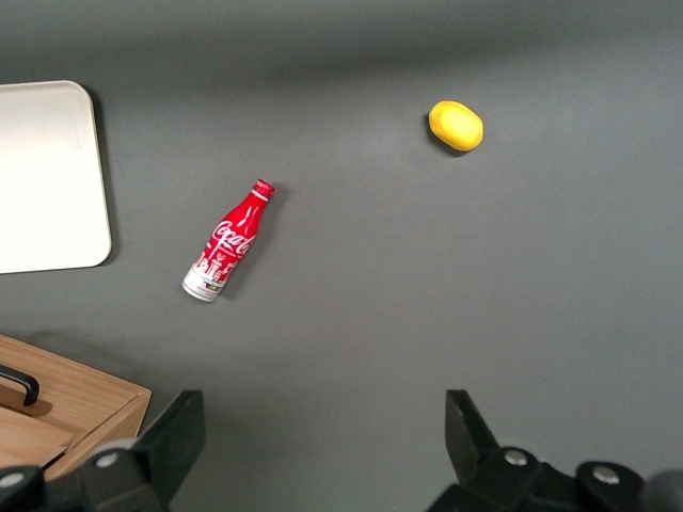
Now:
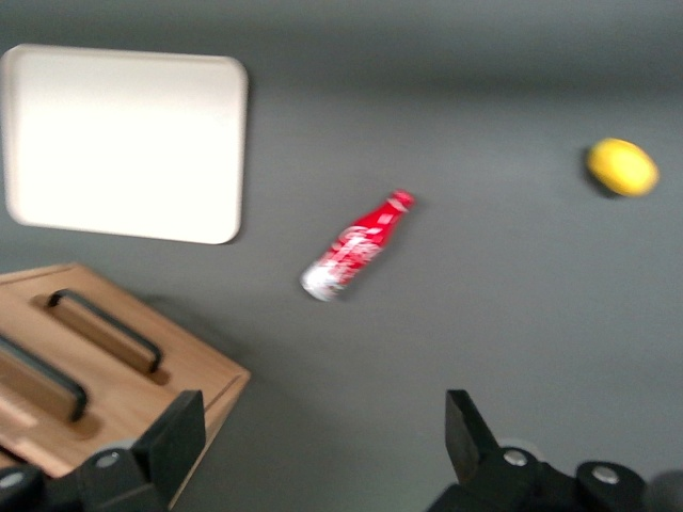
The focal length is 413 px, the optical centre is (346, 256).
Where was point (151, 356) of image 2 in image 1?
[25, 388]
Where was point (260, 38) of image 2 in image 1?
[98, 58]
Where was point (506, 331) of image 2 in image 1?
[390, 297]
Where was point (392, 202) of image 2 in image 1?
[255, 193]
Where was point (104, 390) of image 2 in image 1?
out of view
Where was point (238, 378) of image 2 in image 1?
[136, 397]
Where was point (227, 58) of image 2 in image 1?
[65, 81]
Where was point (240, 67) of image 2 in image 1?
[80, 89]
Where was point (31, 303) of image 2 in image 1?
out of view
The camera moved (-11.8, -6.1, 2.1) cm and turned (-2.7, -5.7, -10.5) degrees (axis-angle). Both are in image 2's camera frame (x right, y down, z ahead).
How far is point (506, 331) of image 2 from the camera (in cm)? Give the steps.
Match in image 1: (390, 297)
Lens distortion: small
Without the rotation = (390, 297) rotated by (2.7, 5.7, 10.5) degrees = (425, 289)
Parallax in x = 425 − 506 = -81 px
Pixels from centre = 425 − 346 = 79 px
Depth = (focal length × move right − pixels from centre × move ahead) ÷ parallax = (413 × (-11.8) − 79 × 2.1) ÷ (-81) = (-4873.4 − 165.9) ÷ (-81) = -5039.3 ÷ (-81) = 62.2 cm
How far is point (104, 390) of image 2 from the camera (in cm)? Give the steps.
Match in image 1: out of view, so can't triangulate
Depth by eye ≈ 44.5 cm
